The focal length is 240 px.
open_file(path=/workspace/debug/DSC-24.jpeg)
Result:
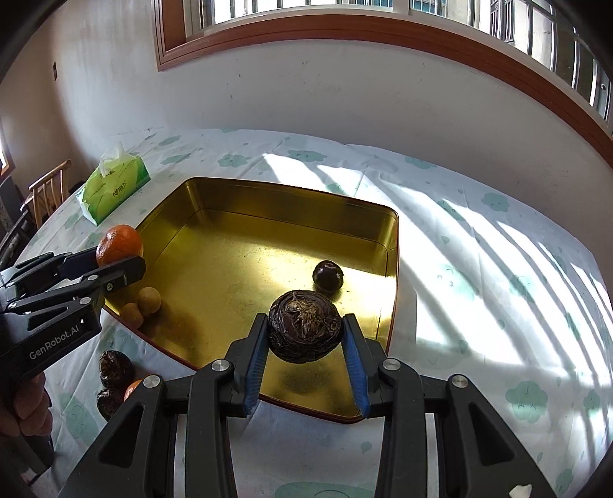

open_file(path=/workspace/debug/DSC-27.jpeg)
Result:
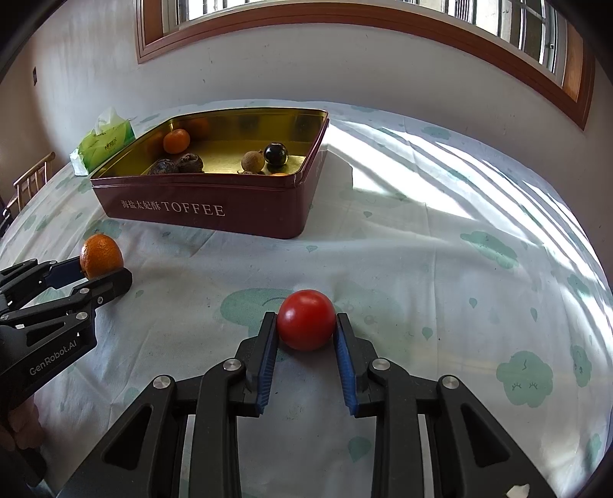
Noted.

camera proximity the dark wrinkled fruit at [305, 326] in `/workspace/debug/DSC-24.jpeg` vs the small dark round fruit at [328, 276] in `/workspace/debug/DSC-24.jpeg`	the dark wrinkled fruit
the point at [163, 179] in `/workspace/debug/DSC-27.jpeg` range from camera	14.7 cm
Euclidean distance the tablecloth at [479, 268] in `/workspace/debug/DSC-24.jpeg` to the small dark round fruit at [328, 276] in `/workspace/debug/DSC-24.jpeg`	18.3 cm
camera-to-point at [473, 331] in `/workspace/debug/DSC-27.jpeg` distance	12.3 cm
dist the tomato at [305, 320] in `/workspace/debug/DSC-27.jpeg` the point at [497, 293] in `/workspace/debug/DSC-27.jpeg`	15.7 cm
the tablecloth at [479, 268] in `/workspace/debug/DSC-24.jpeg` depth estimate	21.8 cm
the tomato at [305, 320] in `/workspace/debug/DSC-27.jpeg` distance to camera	10.3 cm
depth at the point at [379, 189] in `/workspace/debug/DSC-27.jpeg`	21.9 cm
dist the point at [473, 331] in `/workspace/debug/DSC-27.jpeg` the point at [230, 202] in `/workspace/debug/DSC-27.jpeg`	18.8 cm
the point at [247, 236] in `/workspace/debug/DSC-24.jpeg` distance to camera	24.7 cm
